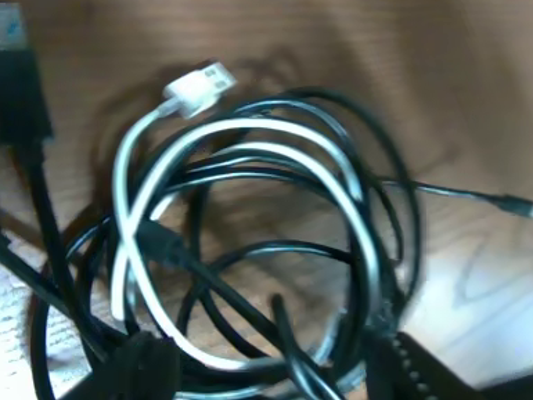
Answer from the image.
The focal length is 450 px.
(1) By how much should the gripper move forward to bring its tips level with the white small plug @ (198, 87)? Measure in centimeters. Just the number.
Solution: 10.1
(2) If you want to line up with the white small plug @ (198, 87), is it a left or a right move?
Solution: left
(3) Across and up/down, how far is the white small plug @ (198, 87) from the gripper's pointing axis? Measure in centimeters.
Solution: left 2.8 / up 3.5
